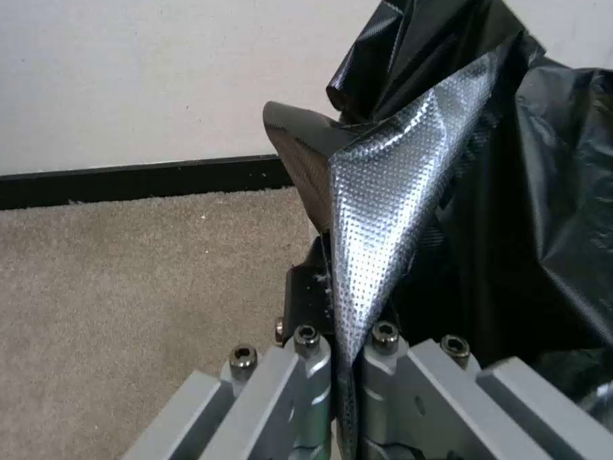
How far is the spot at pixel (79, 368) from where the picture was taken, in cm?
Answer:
42.9
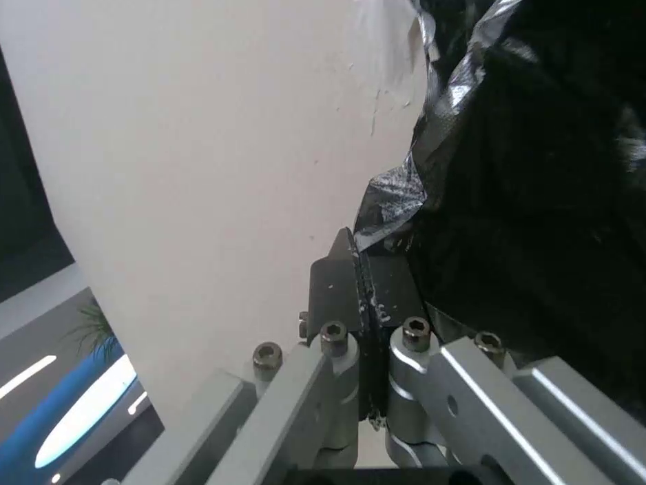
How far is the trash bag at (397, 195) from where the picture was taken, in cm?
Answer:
14.0
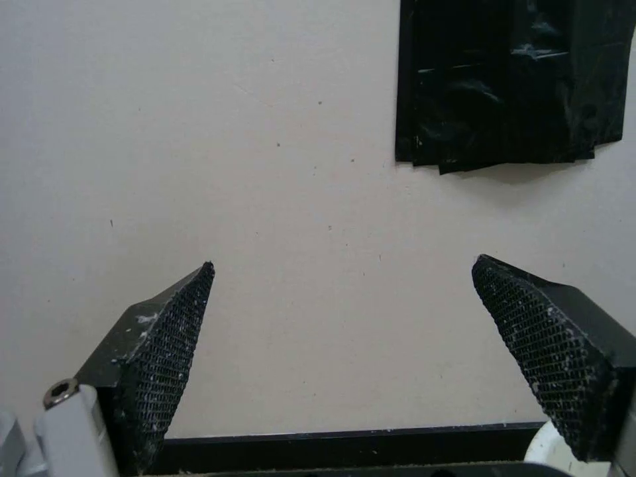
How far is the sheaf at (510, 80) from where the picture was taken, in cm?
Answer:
41.9
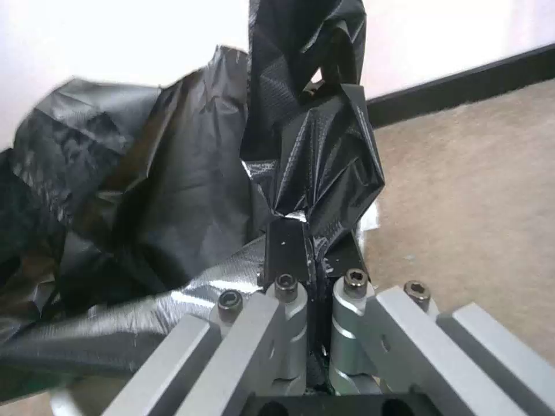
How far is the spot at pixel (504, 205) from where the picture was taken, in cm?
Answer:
35.3
